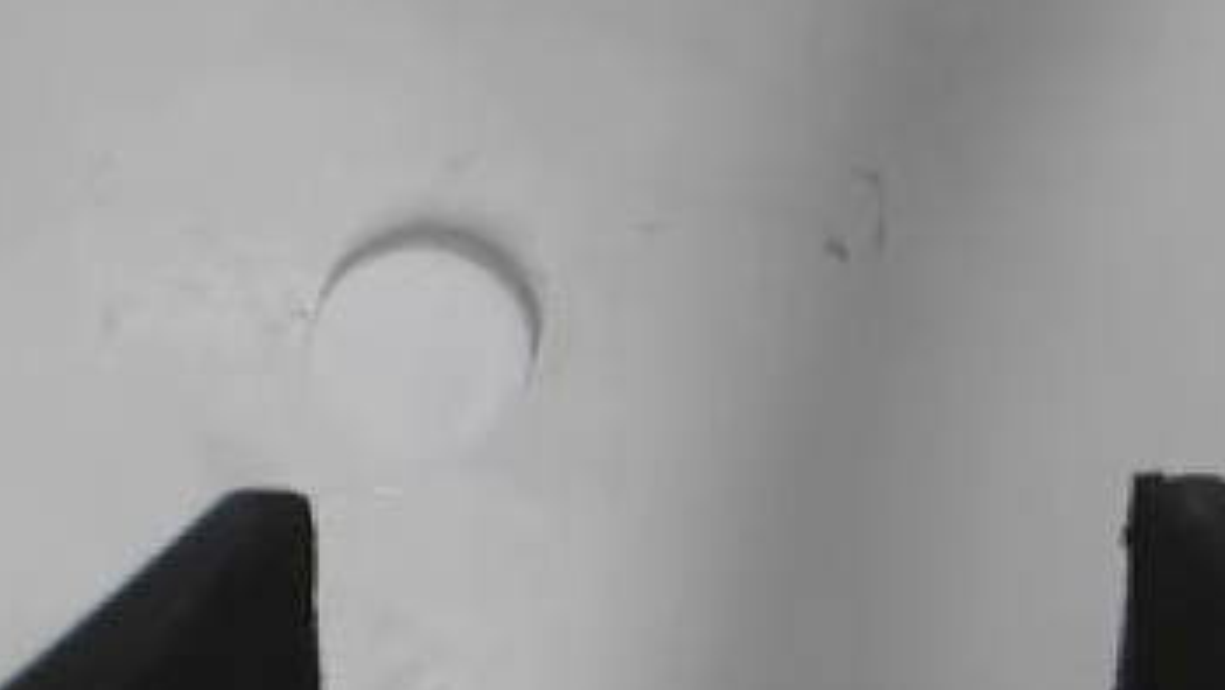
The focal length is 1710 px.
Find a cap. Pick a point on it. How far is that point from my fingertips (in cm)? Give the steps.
Where the fingertips would meet: pixel (730, 615), depth ≈ 12.1 cm
Cap: pixel (428, 330), depth ≈ 30.7 cm
Ahead = object depth − fingertip depth = 30.7 − 12.1 = 18.6 cm
Right of the fingertips ≈ -5.6 cm
Down from the fingertips ≈ -1.2 cm
Total distance = √(ahead² + right² + down²) = √(18.6² + (-5.6)² + (-1.2)²) = 19.5 cm
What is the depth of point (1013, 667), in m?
0.333
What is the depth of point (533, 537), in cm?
31.8
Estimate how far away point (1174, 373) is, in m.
0.326
